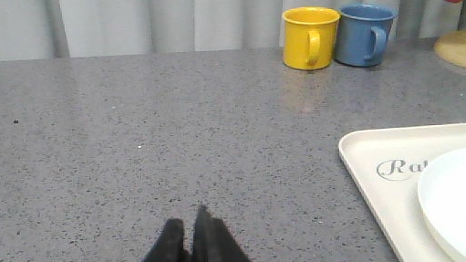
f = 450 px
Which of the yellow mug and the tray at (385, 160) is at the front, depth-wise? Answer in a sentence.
From the camera's viewpoint, the closer of the yellow mug and the tray at (385, 160) is the tray.
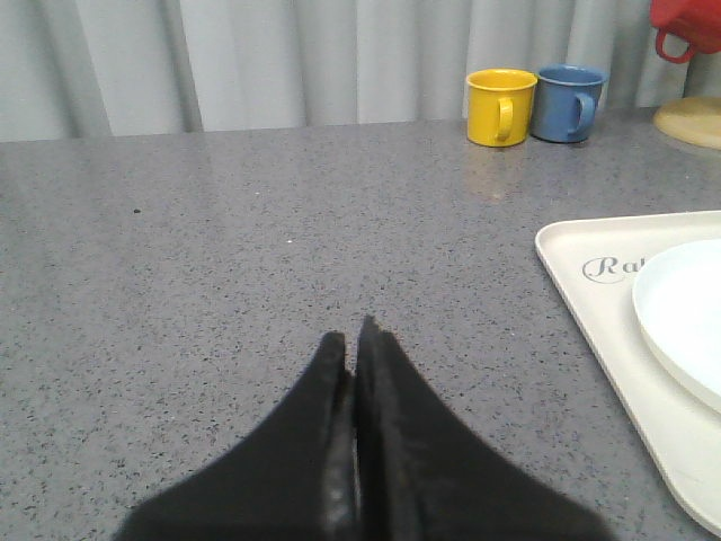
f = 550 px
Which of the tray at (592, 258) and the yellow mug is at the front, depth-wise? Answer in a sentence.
From the camera's viewpoint, the closer of the tray at (592, 258) and the yellow mug is the tray.
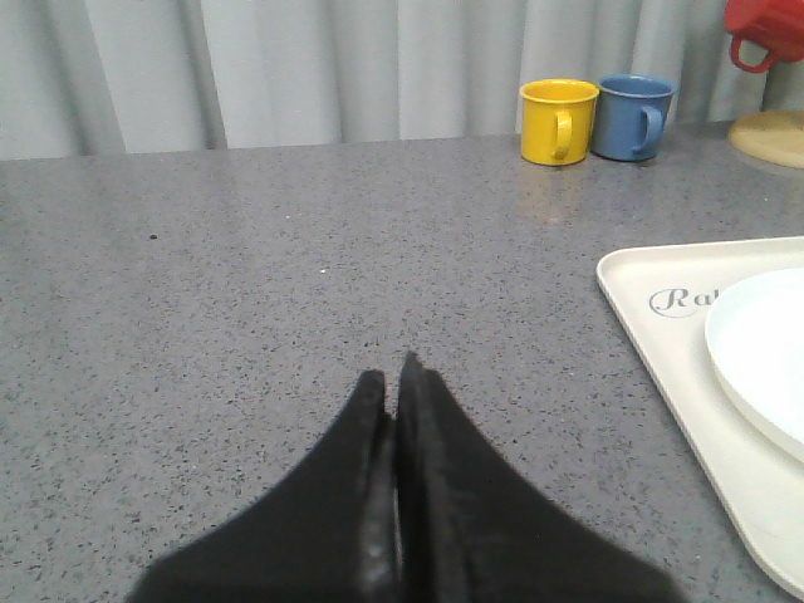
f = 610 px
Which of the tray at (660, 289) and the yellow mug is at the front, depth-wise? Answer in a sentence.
From the camera's viewpoint, the closer of the tray at (660, 289) and the yellow mug is the tray.
